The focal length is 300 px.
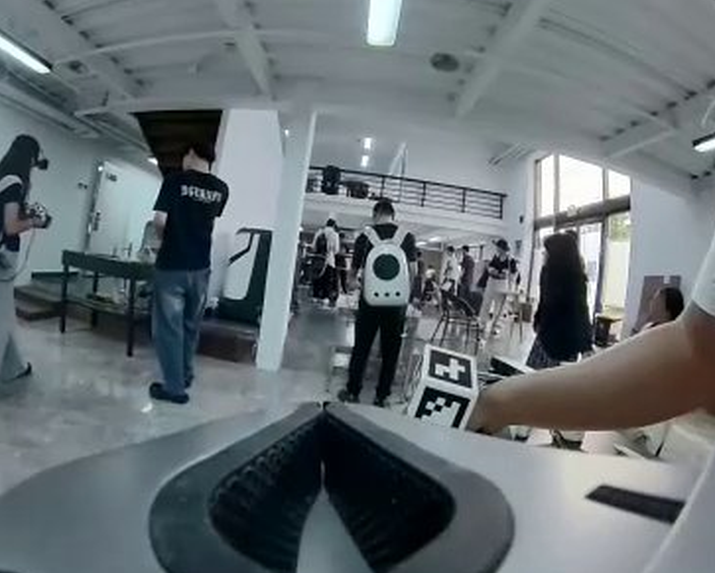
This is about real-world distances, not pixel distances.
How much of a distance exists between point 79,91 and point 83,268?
2173mm

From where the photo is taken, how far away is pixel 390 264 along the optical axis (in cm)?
214.7

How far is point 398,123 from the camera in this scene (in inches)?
104.66

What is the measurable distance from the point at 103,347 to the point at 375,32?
10.976 ft

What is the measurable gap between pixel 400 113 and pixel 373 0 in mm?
1410

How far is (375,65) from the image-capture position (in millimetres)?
2201

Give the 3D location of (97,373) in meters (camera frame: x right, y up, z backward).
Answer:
(-1.941, -0.721, -1.746)

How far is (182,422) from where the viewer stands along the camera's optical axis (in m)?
1.582

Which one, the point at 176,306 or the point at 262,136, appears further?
the point at 262,136

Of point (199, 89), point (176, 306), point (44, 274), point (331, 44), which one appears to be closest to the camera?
point (176, 306)

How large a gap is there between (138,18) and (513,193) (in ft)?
17.950

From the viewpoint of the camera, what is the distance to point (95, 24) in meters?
1.358

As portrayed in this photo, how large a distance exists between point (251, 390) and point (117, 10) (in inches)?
130.13

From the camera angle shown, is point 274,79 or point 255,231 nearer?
point 274,79

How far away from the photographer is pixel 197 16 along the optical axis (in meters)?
1.547

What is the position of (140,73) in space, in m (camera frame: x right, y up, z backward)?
(-2.287, 2.273, -2.202)

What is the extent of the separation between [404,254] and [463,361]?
1.828m

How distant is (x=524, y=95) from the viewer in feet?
7.512

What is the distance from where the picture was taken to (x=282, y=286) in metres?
2.646

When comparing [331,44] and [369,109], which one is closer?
[331,44]

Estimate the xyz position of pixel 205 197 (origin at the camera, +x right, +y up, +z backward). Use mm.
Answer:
(-928, 539, -1624)

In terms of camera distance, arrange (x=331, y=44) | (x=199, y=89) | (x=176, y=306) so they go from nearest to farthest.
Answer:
(x=176, y=306)
(x=331, y=44)
(x=199, y=89)

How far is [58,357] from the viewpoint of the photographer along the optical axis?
171.3 cm
